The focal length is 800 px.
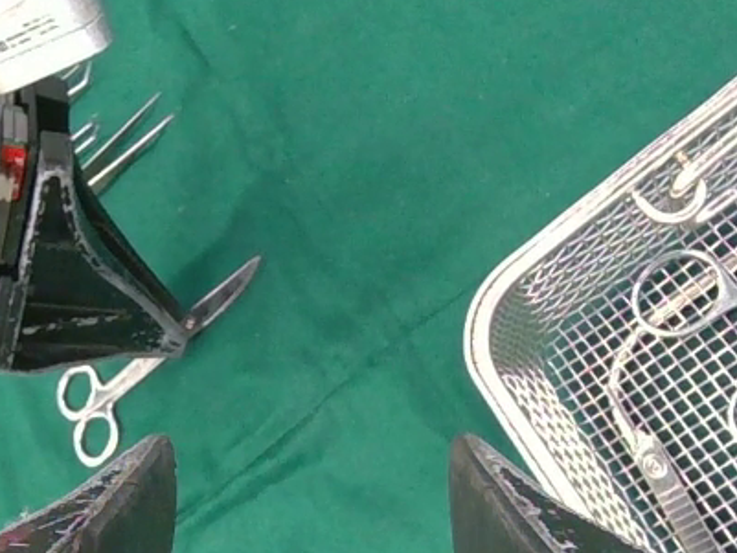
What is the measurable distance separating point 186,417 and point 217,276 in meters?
0.067

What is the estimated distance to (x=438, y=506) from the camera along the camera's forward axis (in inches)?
11.52

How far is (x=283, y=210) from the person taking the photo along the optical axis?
359 millimetres

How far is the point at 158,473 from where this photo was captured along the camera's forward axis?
12.7cm

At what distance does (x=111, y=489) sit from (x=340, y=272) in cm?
23.3

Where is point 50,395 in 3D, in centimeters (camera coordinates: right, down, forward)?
(-16.4, 6.1, 39.8)

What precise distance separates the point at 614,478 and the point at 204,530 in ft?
0.575

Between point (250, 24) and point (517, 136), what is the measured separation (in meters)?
0.155

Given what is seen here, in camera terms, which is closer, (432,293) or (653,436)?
(653,436)

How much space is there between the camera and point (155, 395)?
1.205ft

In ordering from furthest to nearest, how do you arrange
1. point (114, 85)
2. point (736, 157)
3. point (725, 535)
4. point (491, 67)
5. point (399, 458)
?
point (114, 85) → point (491, 67) → point (399, 458) → point (725, 535) → point (736, 157)

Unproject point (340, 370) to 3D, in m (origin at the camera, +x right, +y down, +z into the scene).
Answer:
(-0.012, 0.039, 0.326)

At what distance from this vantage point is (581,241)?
233mm

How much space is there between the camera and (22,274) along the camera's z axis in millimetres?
281

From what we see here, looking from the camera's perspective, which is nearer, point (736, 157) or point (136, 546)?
point (136, 546)

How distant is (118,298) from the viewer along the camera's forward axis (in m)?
0.322

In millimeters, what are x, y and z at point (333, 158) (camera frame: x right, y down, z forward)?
(-16, -51, 354)

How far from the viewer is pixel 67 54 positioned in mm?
244

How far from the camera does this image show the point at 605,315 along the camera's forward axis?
0.282 m

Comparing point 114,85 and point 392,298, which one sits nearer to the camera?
point 392,298

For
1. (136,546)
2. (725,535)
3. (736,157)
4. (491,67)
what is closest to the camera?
(136,546)

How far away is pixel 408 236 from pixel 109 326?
0.428 feet

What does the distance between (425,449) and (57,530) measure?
0.717ft
